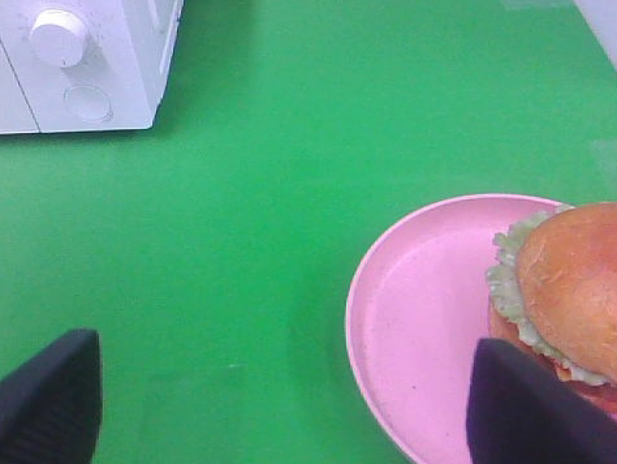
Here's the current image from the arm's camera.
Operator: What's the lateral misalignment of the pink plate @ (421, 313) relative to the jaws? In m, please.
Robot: Right by 0.082 m.
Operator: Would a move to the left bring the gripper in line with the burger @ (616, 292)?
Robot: No.
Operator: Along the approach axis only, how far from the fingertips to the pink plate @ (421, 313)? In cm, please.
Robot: 23.8 cm.
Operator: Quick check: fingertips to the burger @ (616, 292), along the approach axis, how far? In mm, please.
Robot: 150 mm.
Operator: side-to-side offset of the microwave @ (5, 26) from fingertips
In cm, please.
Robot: Left by 18.8 cm.
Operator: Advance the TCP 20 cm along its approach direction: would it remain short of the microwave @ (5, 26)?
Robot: Yes.
